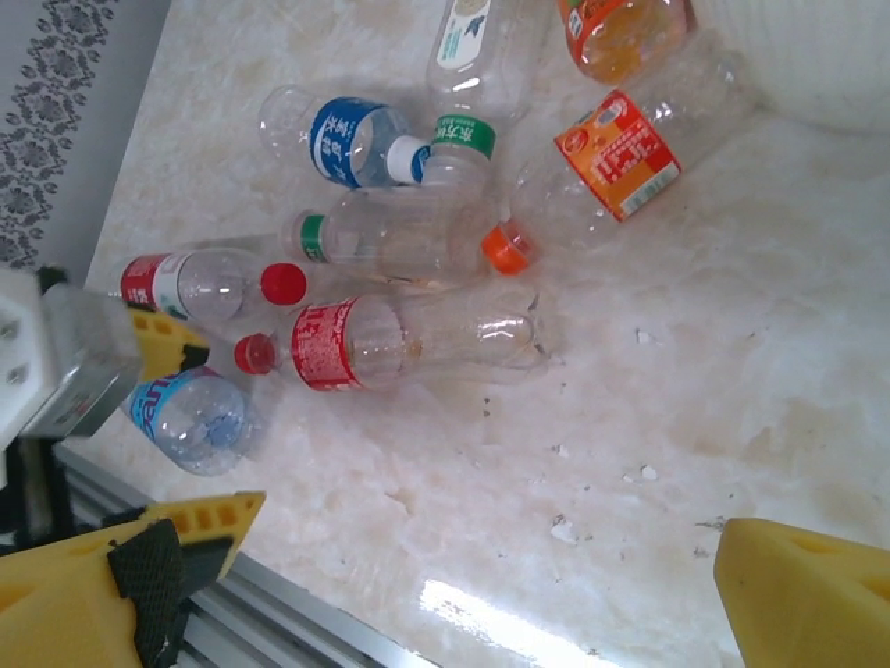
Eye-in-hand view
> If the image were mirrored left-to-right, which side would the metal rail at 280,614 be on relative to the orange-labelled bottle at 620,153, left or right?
right
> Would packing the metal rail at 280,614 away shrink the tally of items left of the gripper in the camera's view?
yes
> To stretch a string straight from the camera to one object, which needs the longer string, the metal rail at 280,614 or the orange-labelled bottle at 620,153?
the metal rail
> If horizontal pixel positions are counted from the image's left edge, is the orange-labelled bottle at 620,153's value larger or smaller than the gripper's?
larger
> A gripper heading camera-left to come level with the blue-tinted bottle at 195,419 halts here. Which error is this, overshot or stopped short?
stopped short
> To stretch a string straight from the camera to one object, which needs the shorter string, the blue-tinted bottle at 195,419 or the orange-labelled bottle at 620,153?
the orange-labelled bottle
